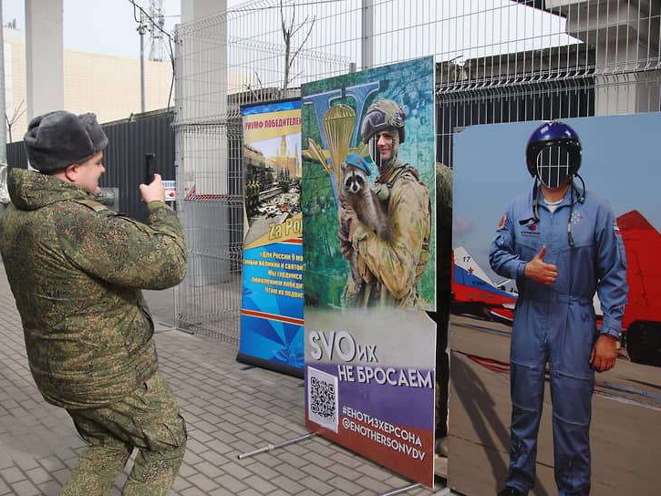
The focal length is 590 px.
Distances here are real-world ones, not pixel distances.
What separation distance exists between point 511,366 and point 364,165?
58.2 inches

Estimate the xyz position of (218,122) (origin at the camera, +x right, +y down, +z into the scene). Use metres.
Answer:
(-1.30, -1.45, 6.83)

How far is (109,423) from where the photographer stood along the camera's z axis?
2.40m

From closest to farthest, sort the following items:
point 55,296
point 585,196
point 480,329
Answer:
point 55,296 < point 585,196 < point 480,329

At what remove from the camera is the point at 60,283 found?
2260 mm

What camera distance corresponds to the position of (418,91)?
3.35 m

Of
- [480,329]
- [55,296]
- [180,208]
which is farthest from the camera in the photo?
[180,208]

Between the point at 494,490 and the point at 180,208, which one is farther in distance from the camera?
the point at 180,208

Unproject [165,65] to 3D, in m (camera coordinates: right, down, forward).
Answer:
(-15.29, -16.94, 54.71)

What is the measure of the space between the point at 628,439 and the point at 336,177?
225 centimetres

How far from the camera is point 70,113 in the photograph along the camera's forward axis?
235cm

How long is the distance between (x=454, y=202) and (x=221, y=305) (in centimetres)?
476

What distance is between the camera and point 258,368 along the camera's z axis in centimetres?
604

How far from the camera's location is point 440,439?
384cm

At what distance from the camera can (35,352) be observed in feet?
7.97

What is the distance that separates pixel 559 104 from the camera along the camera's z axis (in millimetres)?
3724

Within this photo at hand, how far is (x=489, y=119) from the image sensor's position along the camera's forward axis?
13.3ft

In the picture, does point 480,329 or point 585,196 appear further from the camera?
point 480,329

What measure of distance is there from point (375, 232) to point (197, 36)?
464cm

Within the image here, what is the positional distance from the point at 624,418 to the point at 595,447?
210mm

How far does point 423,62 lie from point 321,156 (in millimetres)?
1022

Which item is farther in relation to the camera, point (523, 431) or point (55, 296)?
point (523, 431)

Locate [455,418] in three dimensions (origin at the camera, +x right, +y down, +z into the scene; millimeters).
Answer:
(720, 985, 3393)
